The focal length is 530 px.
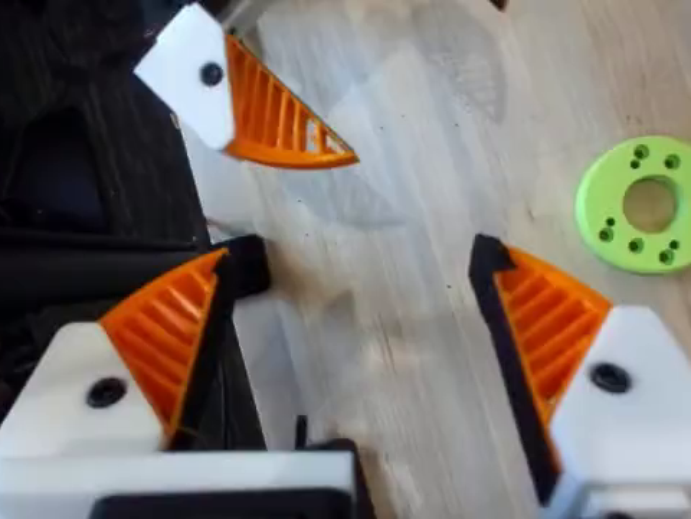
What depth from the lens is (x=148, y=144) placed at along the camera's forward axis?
4.499 ft

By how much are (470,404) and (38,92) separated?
5.085 feet

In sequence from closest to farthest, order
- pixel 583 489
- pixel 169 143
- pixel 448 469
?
pixel 583 489 < pixel 448 469 < pixel 169 143

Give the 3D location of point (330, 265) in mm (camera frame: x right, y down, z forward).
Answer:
(-12, 5, 405)

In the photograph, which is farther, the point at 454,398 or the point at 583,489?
the point at 454,398

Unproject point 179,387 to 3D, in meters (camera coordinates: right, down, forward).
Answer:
(-0.040, 0.031, 0.128)

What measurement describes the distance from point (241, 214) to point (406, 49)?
7.13 inches

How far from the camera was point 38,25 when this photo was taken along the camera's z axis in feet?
4.808

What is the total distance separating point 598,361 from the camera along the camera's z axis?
127 millimetres

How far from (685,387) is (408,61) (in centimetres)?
33.2

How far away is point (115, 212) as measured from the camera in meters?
1.388

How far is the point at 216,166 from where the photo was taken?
16.88 inches

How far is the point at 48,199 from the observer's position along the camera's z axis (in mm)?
1438

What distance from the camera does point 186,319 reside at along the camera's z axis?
0.151m

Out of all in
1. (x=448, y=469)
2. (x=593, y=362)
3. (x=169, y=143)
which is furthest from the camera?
(x=169, y=143)

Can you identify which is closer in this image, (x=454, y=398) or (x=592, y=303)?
(x=592, y=303)

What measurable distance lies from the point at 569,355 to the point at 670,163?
283 millimetres

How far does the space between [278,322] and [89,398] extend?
29.4 centimetres

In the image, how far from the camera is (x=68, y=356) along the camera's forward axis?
0.428 ft

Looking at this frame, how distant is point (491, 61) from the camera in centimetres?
38.5

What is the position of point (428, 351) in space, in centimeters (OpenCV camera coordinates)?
(6.1, 6.7, 38.7)

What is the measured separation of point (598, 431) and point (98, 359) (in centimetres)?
11.6

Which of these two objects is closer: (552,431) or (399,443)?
(552,431)
